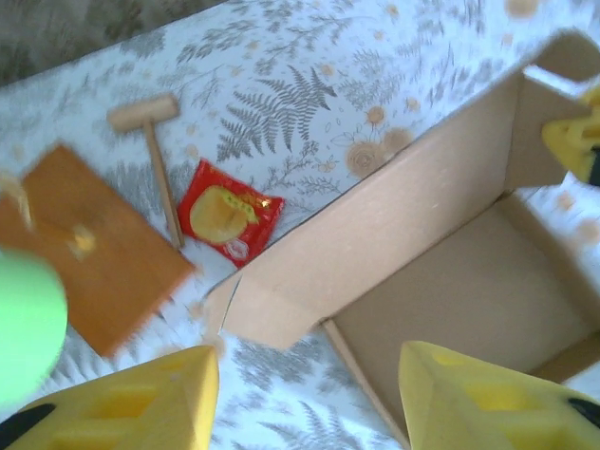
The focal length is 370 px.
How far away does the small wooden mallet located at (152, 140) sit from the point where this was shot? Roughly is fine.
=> 40 cm
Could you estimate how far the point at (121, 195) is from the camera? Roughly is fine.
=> 41 cm
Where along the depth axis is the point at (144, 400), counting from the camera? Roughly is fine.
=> 7 cm
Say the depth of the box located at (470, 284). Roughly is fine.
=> 35 cm
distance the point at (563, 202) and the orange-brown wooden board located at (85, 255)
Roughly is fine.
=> 50 cm
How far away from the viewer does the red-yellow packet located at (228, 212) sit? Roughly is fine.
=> 38 cm
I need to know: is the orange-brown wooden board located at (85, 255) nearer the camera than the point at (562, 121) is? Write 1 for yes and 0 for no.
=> 0
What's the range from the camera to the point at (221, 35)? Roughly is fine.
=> 45 cm
